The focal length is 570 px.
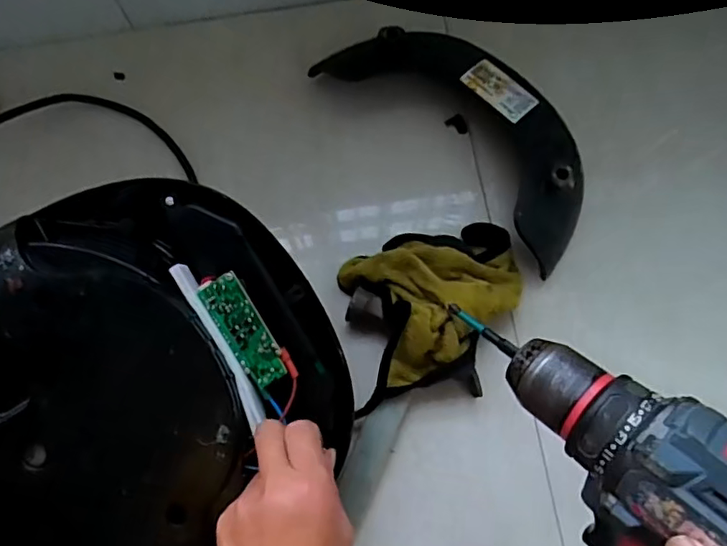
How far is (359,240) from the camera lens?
52.5 cm

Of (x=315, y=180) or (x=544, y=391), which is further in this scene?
(x=315, y=180)

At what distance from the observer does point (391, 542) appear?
453 millimetres

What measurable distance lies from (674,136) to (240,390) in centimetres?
45.1

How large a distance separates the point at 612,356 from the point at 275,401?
11.46 inches

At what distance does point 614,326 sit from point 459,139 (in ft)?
0.719

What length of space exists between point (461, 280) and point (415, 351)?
7.1cm

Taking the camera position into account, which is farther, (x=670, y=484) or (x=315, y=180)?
(x=315, y=180)

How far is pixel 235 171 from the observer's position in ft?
1.762

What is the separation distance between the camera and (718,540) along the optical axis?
21.6 centimetres

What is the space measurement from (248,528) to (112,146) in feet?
1.192

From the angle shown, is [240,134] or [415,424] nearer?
[415,424]

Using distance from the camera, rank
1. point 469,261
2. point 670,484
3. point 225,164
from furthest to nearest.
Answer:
point 225,164, point 469,261, point 670,484

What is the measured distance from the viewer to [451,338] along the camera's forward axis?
17.38 inches

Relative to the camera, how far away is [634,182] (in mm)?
525

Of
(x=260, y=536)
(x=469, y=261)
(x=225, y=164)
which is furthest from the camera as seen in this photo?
(x=225, y=164)

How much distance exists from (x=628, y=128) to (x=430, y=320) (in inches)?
11.00

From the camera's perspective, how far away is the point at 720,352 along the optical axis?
50.1cm

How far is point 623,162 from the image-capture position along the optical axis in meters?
0.527

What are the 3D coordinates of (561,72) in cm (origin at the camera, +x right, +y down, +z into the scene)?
(18.7, -18.9, 53.8)

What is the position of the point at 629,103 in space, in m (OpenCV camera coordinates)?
(0.250, -0.159, 0.537)

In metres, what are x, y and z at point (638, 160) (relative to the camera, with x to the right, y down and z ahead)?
(0.255, -0.104, 0.528)

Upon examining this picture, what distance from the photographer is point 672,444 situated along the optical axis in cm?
23.0
